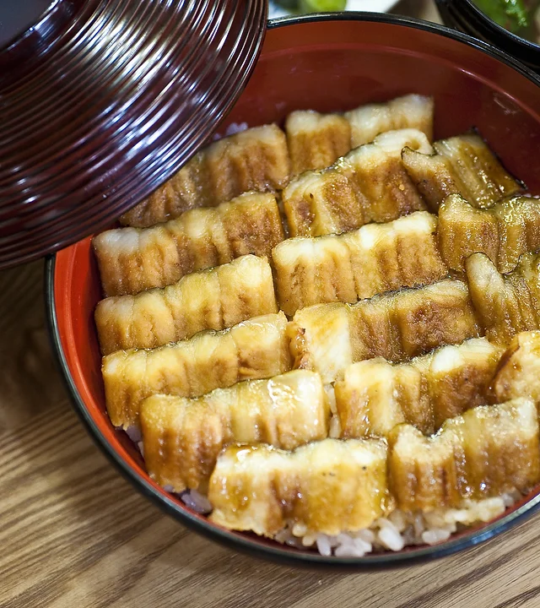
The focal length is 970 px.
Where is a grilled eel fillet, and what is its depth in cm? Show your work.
Pixel: (381, 328)
Opposite edges: (290, 348), (472, 309)
Size in pixels = √((472 − 290)² + (348 − 309)²) = 186 px
Physical size ≈ 5.4 cm
Distance = focal length × physical size / size in pixels = 970 × 5.4 / 186 = 28.2 cm
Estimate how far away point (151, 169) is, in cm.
25.8
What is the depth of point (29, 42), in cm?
24.4
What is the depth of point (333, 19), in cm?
31.2
